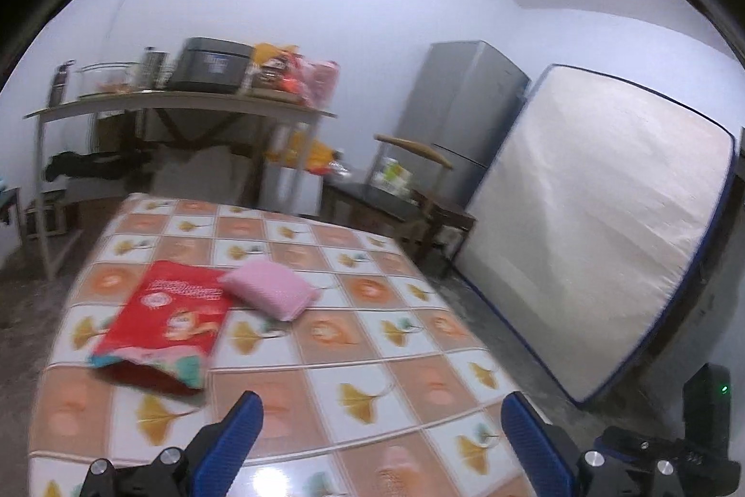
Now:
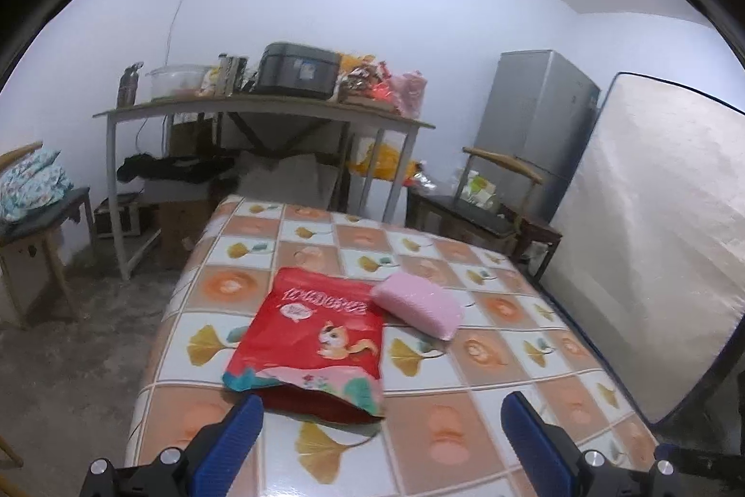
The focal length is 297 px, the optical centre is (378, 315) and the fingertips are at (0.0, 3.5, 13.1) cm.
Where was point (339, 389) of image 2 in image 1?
[169, 365]
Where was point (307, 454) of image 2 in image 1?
[144, 420]
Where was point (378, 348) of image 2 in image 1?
[219, 329]
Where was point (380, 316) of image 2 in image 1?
[230, 301]
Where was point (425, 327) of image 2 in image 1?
[268, 310]
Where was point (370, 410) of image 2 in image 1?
[192, 383]
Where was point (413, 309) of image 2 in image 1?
[258, 293]
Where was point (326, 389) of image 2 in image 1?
[158, 364]
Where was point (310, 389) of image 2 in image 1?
[143, 364]
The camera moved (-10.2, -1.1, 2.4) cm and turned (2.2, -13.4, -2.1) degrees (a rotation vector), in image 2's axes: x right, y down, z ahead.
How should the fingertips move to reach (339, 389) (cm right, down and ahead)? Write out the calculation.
Match in image 1: (169, 365)
Lens distortion: too large to triangulate
Depth by eye ≈ 22.2 cm
Right of the camera ≈ -3.0 cm
Down from the camera ≈ 5.7 cm
Offset = (right, down, depth) - fingertips = (-3.0, 5.7, 22.2) - (0.0, 3.5, 13.1) = (-3.0, 2.2, 9.1) cm
Between the fingers? no
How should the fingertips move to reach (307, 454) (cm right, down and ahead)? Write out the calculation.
Match in image 1: (144, 420)
Lens distortion: too large to triangulate
Depth by eye ≈ 19.4 cm
Right of the camera ≈ -5.2 cm
Down from the camera ≈ 10.0 cm
Offset = (right, down, depth) - fingertips = (-5.2, 10.0, 19.4) - (0.0, 3.5, 13.1) = (-5.2, 6.5, 6.3) cm
Between the fingers? no
